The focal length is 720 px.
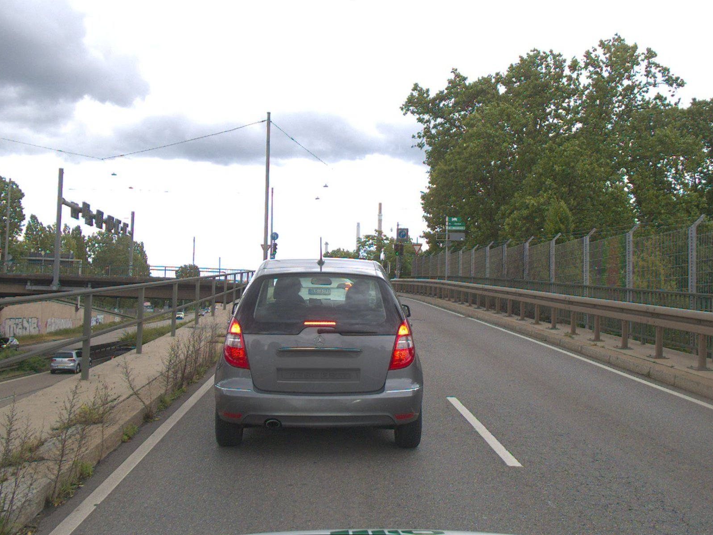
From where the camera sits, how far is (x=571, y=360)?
12.1 metres

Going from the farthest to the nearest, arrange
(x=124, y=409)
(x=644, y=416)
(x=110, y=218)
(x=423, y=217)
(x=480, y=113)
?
(x=110, y=218) → (x=423, y=217) → (x=480, y=113) → (x=644, y=416) → (x=124, y=409)

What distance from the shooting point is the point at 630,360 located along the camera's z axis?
1150 centimetres

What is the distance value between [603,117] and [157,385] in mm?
36956

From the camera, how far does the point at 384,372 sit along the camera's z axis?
5.70 m

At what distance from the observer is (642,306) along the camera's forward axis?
12216mm

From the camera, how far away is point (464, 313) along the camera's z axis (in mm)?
24156

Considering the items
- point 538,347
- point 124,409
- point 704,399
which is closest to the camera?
point 124,409

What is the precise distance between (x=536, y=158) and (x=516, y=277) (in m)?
13.9

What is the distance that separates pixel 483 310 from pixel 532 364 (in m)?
11.6

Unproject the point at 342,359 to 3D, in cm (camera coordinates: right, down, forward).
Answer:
(-11, 70, 571)

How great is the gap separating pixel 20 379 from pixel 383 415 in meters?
43.2

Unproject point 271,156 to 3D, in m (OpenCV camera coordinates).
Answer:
(-6.09, -7.51, 51.18)

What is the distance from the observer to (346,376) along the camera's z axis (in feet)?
18.7

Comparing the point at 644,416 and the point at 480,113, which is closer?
the point at 644,416

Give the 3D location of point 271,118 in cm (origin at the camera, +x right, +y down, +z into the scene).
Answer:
(-608, -1007, 5109)

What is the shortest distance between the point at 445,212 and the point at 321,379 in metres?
35.6

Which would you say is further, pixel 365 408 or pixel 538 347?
pixel 538 347

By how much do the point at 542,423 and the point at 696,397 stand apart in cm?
287

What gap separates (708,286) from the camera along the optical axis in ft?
39.6

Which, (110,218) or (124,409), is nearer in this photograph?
(124,409)

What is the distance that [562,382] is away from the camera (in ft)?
32.4

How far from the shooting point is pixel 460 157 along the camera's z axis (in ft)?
121
